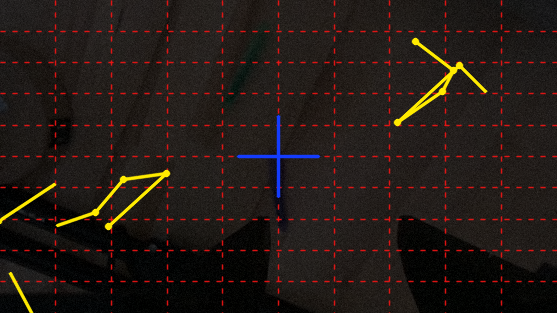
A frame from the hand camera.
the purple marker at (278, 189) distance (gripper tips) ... 21.5 cm
